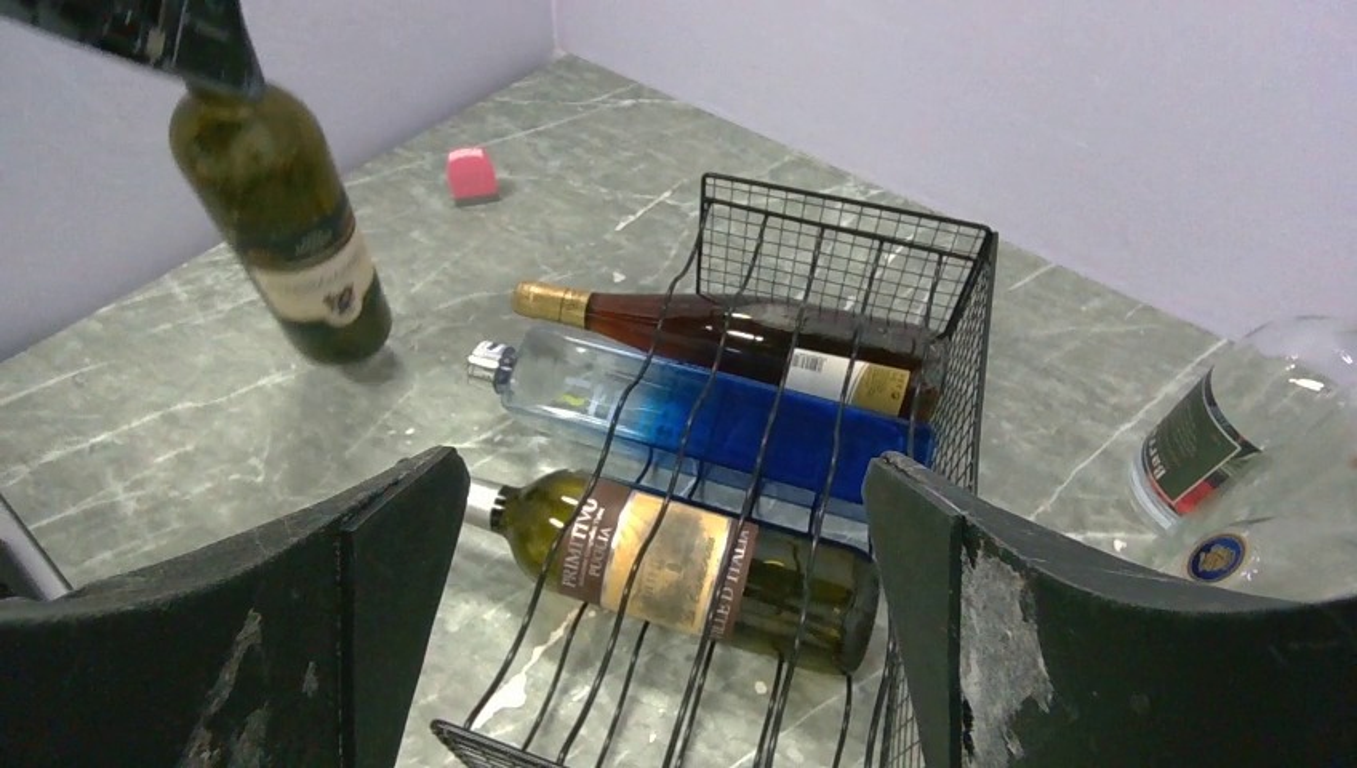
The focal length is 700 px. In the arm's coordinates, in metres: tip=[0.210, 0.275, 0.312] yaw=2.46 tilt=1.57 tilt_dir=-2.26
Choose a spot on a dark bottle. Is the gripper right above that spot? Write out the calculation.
Dark bottle: pixel (620, 316)
Going straight down, the gripper lands at: (673, 765)
Offset right in the image ≈ -0.045 m
Offset up in the image ≈ 0.288 m
Image right, in the arm's axes = (cos(yaw), sin(yaw)) = (cos(2.46), sin(2.46)) = (-0.777, 0.630)
Image up, in the arm's axes = (-sin(yaw), cos(yaw)) = (-0.630, -0.777)
Move = offset right × image right + offset up × image up = -0.045 × (-0.777, 0.630) + 0.288 × (-0.630, -0.777) = (-0.146, -0.252) m
New position = tip + move = (0.210, 0.275) + (-0.146, -0.252) = (0.064, 0.023) m
Distance to move = √((-0.146)² + (-0.252)²) = 0.291 m
Lined up (within 0.02 m)? 0.291 ≥ 0.02, so no
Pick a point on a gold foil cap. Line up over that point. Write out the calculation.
Gold foil cap: pixel (544, 303)
Going straight down, the gripper lands at: (673, 765)
Offset right in the image ≈ -0.104 m
Offset up in the image ≈ 0.308 m
Image right, in the arm's axes = (cos(yaw), sin(yaw)) = (cos(2.46), sin(2.46)) = (-0.777, 0.630)
Image up, in the arm's axes = (-sin(yaw), cos(yaw)) = (-0.630, -0.777)
Move = offset right × image right + offset up × image up = -0.104 × (-0.777, 0.630) + 0.308 × (-0.630, -0.777) = (-0.113, -0.305) m
New position = tip + move = (0.210, 0.275) + (-0.113, -0.305) = (0.097, -0.030) m
Distance to move = √((-0.113)² + (-0.305)²) = 0.325 m
Lined up to begin with (within 0.02 m)? 0.325 ≥ 0.02, so no
